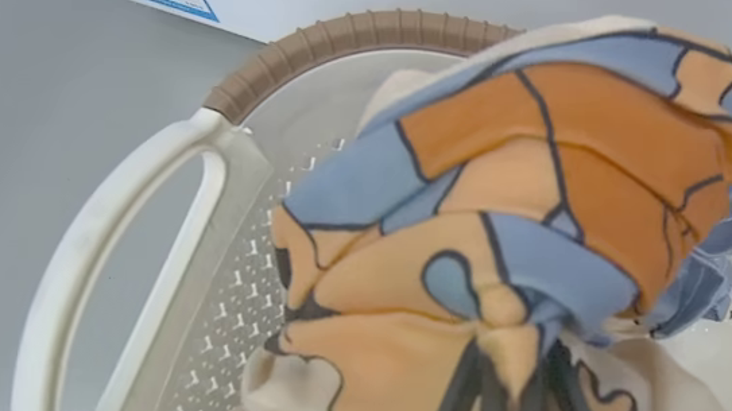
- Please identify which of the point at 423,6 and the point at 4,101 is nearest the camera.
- the point at 423,6
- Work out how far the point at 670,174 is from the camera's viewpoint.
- approximately 10.1 cm
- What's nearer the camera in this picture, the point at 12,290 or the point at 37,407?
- the point at 37,407
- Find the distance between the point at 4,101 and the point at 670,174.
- approximately 34.4 cm
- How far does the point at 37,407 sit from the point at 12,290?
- approximately 17.9 cm
